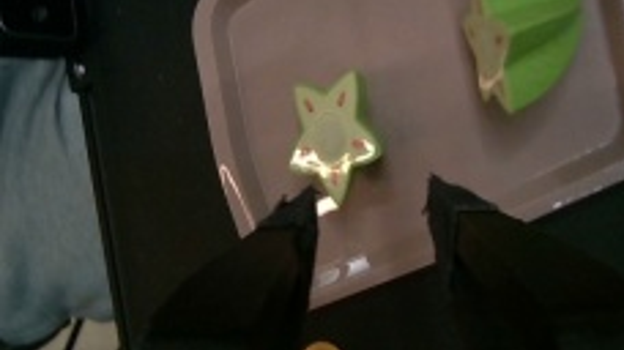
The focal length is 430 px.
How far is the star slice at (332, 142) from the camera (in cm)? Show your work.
Actual size ≈ 4.2 cm
Opposite edges: (293, 154), (372, 131)
Size in pixels = √((372 - 293)² + (154 - 131)²) = 82 px
Distance = focal length · actual size / size in pixels = 430 · 4.2 / 82 = 22.0 cm
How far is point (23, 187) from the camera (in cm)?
49.5
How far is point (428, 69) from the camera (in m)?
0.229
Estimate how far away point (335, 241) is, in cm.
24.7
